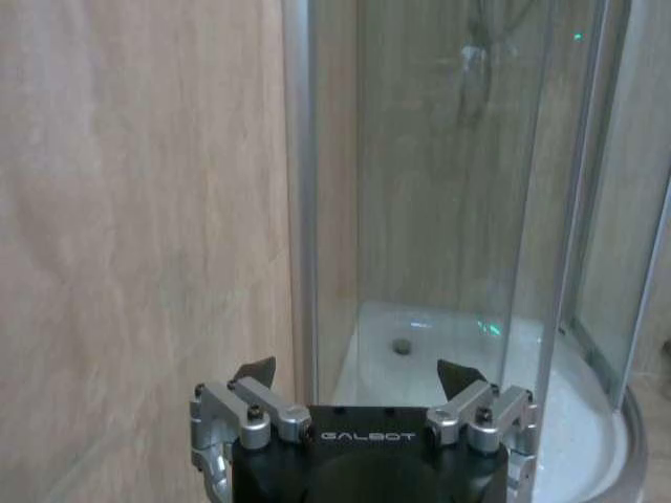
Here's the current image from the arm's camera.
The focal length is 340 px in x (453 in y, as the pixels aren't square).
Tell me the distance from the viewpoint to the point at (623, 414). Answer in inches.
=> 38.4 in.
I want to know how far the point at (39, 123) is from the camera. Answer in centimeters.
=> 21.0 cm.
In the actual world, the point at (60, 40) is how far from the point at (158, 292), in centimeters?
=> 16.6 cm.
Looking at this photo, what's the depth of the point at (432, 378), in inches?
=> 26.0 in.
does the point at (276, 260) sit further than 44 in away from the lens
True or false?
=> False.
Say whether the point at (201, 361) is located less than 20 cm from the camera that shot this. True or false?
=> False.
